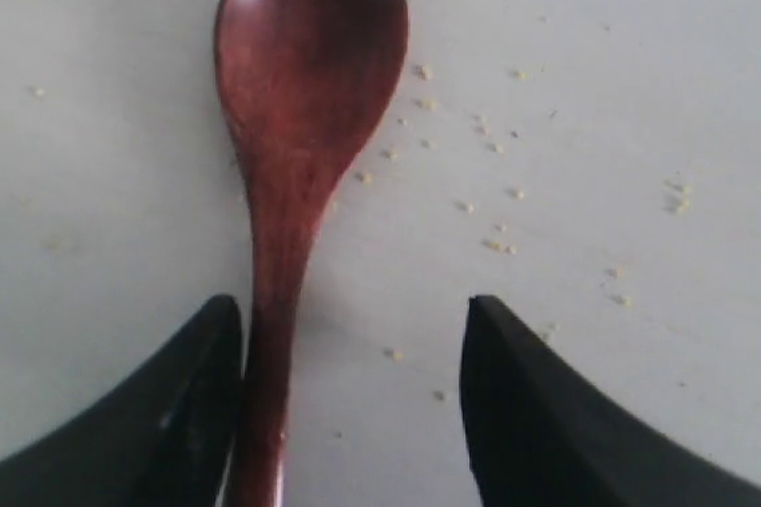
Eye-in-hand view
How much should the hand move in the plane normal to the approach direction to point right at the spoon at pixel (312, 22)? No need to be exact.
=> 1 centimetre left; 5 centimetres up.
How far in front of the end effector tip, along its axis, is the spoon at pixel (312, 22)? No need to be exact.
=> Roughly 3 centimetres.
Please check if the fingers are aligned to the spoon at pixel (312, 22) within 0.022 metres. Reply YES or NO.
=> NO.
